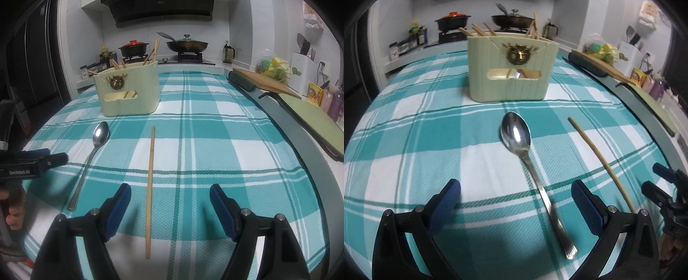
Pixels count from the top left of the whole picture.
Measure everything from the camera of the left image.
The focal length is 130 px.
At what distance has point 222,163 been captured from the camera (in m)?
0.194

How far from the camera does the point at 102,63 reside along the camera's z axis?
0.857m

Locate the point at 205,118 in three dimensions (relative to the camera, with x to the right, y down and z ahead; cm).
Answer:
(8.2, -7.2, 29.5)

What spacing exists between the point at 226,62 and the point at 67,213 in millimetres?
1347

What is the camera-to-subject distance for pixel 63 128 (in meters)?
0.318

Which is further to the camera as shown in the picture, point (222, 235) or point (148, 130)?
point (148, 130)

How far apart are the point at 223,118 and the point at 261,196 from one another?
0.203 meters

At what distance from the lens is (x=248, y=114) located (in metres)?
0.304

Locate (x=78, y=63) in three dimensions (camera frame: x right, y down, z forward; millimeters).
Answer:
(-699, -658, 669)

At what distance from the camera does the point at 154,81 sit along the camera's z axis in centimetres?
30.0

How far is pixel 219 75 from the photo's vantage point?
0.638 metres

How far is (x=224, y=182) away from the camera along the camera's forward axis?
0.554ft

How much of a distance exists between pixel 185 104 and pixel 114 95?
19.2 cm

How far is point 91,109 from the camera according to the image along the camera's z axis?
1.294ft

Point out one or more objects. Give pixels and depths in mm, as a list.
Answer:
- spoon [100,134]: 245 mm
- chopstick [151,189]: 169 mm
- cutting board [266,83]: 320 mm

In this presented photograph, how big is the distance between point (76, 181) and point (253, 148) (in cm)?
32.1

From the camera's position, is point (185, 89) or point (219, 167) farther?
point (185, 89)
